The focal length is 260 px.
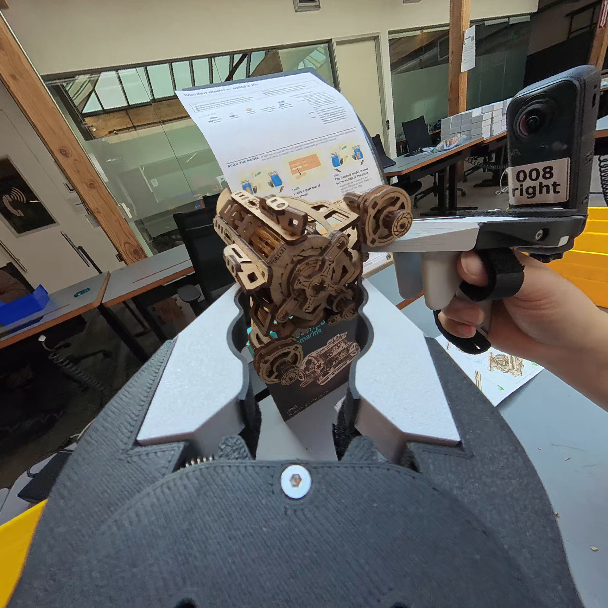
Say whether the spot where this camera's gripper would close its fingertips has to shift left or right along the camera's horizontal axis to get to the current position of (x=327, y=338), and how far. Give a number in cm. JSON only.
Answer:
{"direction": "right", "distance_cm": 3.6}

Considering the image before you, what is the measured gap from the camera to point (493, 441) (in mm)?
60

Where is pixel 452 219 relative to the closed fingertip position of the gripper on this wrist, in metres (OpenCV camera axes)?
(0.093, -0.038, 0.006)

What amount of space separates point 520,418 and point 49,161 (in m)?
4.795

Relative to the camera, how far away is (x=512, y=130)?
7.40 inches

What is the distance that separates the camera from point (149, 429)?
63mm

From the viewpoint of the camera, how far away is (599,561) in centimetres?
22.1

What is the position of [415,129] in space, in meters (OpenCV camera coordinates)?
(1.477, -2.300, 3.365)

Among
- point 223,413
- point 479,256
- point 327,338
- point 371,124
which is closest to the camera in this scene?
point 223,413

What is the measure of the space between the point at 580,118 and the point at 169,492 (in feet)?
0.888

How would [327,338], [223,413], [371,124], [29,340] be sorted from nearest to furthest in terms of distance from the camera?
[223,413]
[327,338]
[29,340]
[371,124]

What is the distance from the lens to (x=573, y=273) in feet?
1.454

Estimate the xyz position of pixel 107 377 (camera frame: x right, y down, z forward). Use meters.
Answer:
(-1.572, 0.591, 2.037)

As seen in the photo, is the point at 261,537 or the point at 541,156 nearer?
the point at 261,537

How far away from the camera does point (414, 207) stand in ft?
12.046

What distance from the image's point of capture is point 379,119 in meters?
4.709

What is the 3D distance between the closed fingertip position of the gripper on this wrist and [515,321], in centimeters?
17.1

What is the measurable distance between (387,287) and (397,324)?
24.02 inches

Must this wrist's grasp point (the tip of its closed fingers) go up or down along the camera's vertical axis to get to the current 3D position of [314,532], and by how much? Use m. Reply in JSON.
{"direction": "down", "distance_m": 0.053}

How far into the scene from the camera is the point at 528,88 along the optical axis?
17.7 centimetres

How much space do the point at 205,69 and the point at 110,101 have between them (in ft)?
4.081

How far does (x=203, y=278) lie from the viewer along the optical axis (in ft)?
3.921

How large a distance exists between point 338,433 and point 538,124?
0.378 m

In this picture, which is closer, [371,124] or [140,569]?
[140,569]

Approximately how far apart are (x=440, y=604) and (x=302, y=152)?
0.514 m

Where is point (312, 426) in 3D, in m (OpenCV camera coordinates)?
(0.013, 0.191, 0.397)

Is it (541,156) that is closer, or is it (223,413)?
(223,413)
